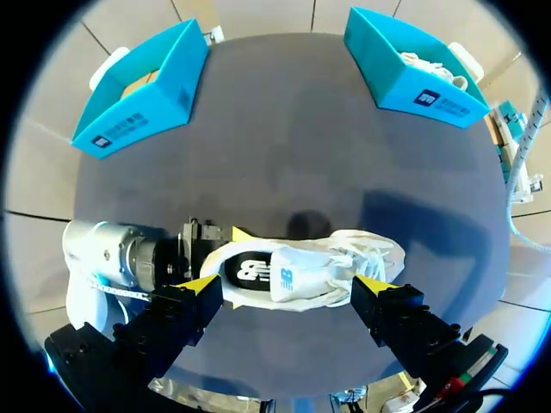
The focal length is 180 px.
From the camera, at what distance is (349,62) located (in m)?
0.33

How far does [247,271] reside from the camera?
23.9cm

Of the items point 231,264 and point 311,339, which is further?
point 311,339

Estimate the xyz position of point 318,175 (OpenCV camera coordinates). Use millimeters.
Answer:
(51, -61, 298)

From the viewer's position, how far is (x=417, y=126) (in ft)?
1.02

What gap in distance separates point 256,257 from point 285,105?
0.28 m

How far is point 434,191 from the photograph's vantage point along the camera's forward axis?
0.29 m

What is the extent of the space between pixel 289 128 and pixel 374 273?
274mm

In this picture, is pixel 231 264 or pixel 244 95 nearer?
pixel 231 264

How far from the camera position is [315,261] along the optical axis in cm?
19.3

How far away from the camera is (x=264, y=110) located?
12.28 inches

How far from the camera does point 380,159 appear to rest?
0.988 ft

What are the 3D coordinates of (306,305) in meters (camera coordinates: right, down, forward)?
(0.021, 0.106, 0.185)

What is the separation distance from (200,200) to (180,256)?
0.12 meters

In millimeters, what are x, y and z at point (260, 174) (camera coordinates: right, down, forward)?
(-46, -63, 299)

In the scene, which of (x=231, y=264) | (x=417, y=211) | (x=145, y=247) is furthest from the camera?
(x=417, y=211)

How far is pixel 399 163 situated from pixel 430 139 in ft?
0.46

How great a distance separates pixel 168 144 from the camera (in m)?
0.31

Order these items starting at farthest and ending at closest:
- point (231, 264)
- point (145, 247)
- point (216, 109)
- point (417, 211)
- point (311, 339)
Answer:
point (216, 109) → point (417, 211) → point (311, 339) → point (231, 264) → point (145, 247)

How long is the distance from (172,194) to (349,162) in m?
0.34

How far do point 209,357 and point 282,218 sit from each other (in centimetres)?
33.7

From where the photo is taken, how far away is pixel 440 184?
0.974 feet

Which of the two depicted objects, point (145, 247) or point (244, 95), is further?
point (244, 95)
